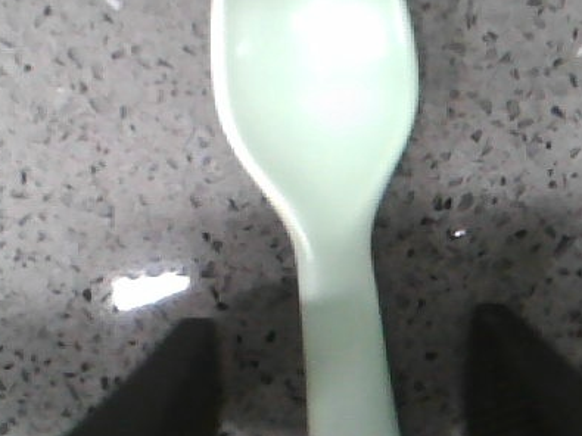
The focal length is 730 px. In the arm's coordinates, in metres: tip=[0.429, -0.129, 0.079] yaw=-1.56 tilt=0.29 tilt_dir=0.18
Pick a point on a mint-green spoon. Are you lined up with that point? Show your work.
Mint-green spoon: at (314, 61)
Spot straight below the gripper: (340, 358)
Offset right in the image ≈ -0.004 m
Offset up in the image ≈ 0.048 m
Image right, in the arm's axes = (cos(yaw), sin(yaw)) = (cos(-1.56), sin(-1.56)) = (0.011, -1.000)
Image up, in the arm's axes = (-sin(yaw), cos(yaw)) = (1.000, 0.011)
Move = offset right × image right + offset up × image up = -0.004 × (0.011, -1.000) + 0.048 × (1.000, 0.011) = (0.048, 0.005) m
New position = tip + move = (0.429, -0.129) + (0.048, 0.005) = (0.477, -0.124) m
Length of the move = √(0.048² + 0.005²) = 0.048 m
Lined up (within 0.02 m)? 0.048 ≥ 0.02, so no
